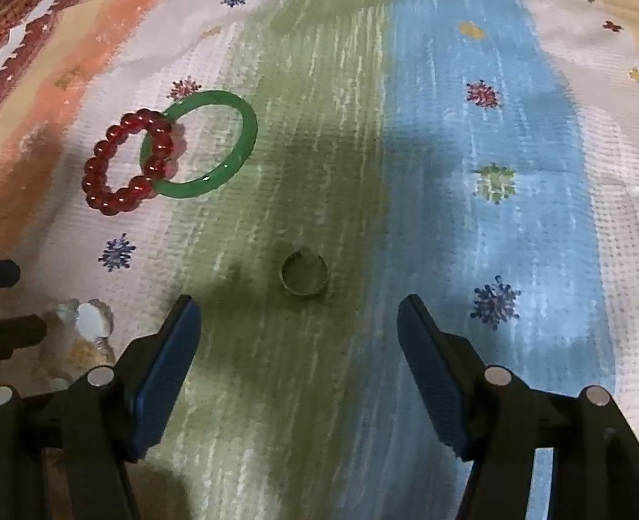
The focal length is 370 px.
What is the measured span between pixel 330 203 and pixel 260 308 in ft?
0.20

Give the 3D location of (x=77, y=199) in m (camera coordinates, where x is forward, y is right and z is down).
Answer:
(0.195, -0.152, -0.034)

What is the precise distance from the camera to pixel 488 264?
0.508ft

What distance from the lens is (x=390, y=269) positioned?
161 mm

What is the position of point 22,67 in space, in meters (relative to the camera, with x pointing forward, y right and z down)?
(0.282, -0.347, -0.210)

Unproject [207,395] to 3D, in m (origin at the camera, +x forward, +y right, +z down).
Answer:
(0.149, -0.047, 0.060)

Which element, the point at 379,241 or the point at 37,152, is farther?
the point at 37,152

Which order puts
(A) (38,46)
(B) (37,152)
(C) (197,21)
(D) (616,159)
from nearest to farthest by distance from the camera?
(D) (616,159)
(B) (37,152)
(C) (197,21)
(A) (38,46)

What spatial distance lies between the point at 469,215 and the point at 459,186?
0.02 m

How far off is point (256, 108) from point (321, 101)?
39mm

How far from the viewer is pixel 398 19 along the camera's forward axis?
21.8cm

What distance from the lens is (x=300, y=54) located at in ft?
0.71

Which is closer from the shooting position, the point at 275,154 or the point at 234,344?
the point at 234,344

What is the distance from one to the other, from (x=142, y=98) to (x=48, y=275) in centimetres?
13.5

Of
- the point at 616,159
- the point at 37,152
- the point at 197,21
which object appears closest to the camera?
the point at 616,159

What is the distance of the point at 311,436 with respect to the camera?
0.14m

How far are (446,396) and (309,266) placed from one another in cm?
9.6

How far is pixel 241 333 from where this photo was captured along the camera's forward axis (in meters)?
0.16

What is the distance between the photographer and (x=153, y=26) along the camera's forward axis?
253mm

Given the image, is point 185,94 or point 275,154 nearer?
point 275,154

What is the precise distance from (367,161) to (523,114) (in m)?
0.10

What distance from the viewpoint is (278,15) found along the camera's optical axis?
23.6 centimetres

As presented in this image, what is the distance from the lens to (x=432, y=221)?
165mm
